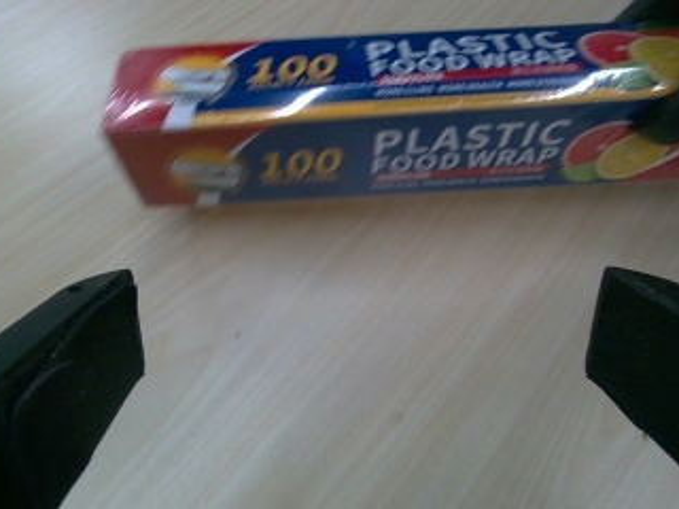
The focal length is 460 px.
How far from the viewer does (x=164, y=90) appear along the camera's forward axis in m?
0.193

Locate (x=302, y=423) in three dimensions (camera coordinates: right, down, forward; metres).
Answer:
(-0.017, 0.076, 0.208)

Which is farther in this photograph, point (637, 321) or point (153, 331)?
point (153, 331)

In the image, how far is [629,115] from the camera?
19.7 cm

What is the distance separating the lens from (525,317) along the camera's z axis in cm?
24.2

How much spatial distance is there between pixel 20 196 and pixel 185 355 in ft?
0.441

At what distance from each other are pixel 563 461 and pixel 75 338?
216 mm

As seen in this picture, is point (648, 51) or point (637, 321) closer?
point (637, 321)

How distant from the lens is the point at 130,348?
0.279ft

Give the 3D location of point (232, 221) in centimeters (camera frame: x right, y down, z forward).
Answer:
(-5.9, -1.8, 25.1)

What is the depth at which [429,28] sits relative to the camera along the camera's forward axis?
13.43 inches

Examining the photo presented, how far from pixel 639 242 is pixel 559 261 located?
0.053 metres

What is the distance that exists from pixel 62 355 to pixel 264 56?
170 millimetres

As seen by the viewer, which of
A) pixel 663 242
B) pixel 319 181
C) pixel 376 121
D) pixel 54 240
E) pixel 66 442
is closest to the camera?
pixel 66 442

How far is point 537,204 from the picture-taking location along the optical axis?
277mm

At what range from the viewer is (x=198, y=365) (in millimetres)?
215

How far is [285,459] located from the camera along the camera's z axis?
20.0 cm

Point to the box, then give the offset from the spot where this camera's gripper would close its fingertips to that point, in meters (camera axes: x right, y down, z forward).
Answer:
(399, 104), offset (0.020, -0.068, 0.074)
